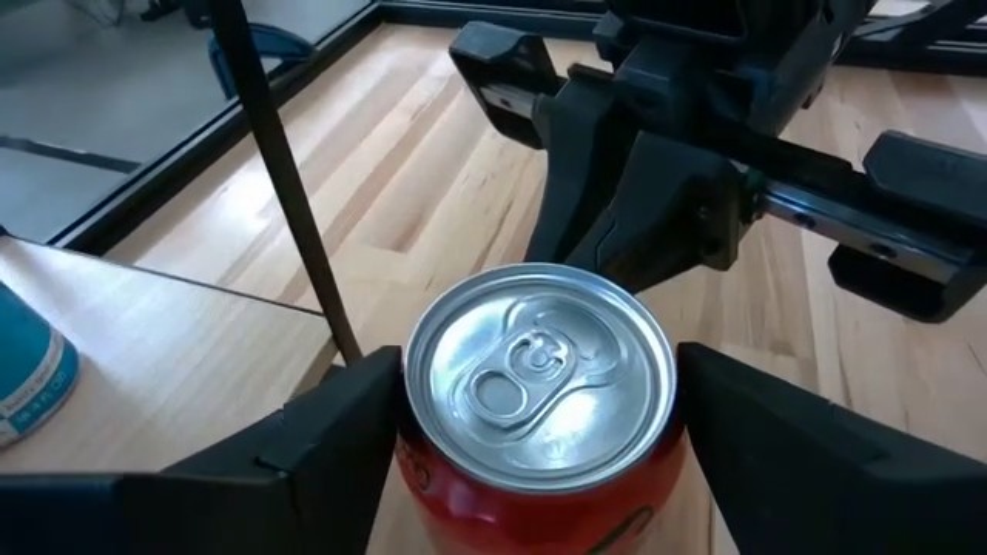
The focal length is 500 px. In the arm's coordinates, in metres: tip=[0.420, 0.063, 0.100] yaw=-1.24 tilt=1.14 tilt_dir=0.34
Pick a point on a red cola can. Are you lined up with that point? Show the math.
Red cola can: pixel (543, 444)
Where the gripper would land if lowered straight down: (542, 369)
Offset right in the image ≈ -0.002 m
Offset up in the image ≈ -0.021 m
Image right, in the arm's axes = (cos(yaw), sin(yaw)) = (cos(-1.24), sin(-1.24)) = (0.325, -0.946)
Image up, in the arm's axes = (-sin(yaw), cos(yaw)) = (0.946, 0.325)
Move = offset right * image right + offset up * image up = -0.002 * (0.325, -0.946) + (-0.021) * (0.946, 0.325) = (-0.021, -0.005) m
Target = tip + move = (0.420, 0.063) + (-0.021, -0.005) = (0.399, 0.058) m
Distance to move = sqrt((-0.021)^2 + (-0.005)^2) = 0.022 m
Lined up (within 0.02 m)? 0.022 >= 0.02, so no
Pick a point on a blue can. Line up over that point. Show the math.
Blue can: pixel (39, 355)
Where the gripper would land if lowered straight down: (542, 369)
Offset right in the image ≈ -0.174 m
Offset up in the image ≈ 0.042 m
Image right, in the arm's axes = (cos(yaw), sin(yaw)) = (cos(-1.24), sin(-1.24)) = (0.325, -0.946)
Image up, in the arm's axes = (-sin(yaw), cos(yaw)) = (0.946, 0.325)
Move = offset right * image right + offset up * image up = -0.174 * (0.325, -0.946) + 0.042 * (0.946, 0.325) = (-0.017, 0.178) m
Target = tip + move = (0.420, 0.063) + (-0.017, 0.178) = (0.403, 0.241) m
Distance to move = sqrt((-0.017)^2 + 0.178^2) = 0.179 m
Lined up before moving (within 0.02 m)? 0.179 >= 0.02, so no
